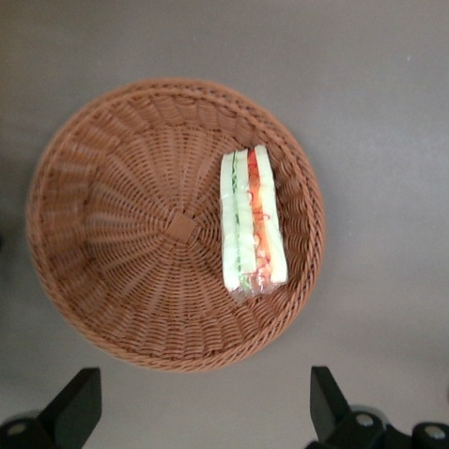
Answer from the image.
Prompt: Which would hide a smaller part of the camera image when carried close to the lens, the basket near (x=115, y=233) or the sandwich?
Response: The sandwich.

Prompt: If someone claimed the basket near (x=115, y=233) is smaller than the sandwich, would they be in error?
Response: Yes.

